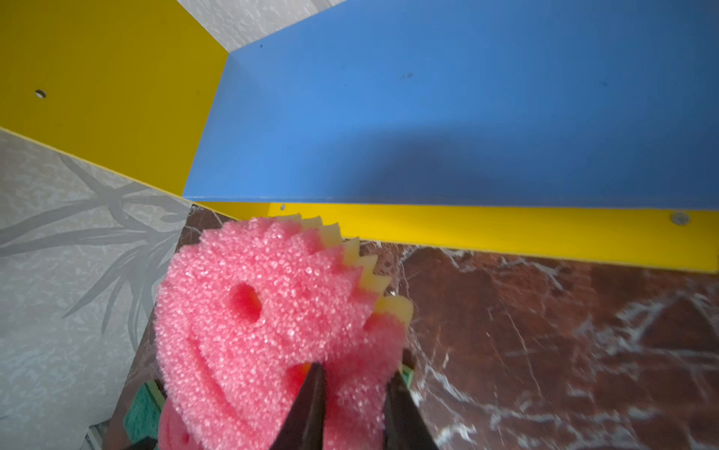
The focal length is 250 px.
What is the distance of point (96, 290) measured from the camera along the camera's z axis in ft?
1.667

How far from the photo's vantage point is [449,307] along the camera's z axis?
0.885ft

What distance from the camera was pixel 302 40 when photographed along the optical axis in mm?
272

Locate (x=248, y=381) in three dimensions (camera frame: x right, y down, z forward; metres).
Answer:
(-0.039, 0.056, 0.097)

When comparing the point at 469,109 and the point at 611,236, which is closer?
the point at 469,109

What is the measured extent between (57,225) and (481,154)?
67.4 cm

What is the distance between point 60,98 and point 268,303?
11.41 inches

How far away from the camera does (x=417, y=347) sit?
0.274 meters

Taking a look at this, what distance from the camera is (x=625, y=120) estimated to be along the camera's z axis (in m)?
0.123

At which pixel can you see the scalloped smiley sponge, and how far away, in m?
(272, 312), 0.093 m

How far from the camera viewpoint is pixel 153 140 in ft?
0.916

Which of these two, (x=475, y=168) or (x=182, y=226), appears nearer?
(x=475, y=168)

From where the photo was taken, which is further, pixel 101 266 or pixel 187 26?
pixel 101 266

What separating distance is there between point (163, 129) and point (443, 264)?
34.7 centimetres

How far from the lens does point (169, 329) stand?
0.376 ft

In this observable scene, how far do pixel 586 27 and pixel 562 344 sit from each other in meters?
0.220

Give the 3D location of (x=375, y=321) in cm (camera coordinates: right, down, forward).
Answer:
(0.9, 3.1, 8.7)

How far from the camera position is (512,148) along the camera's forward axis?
0.144 m
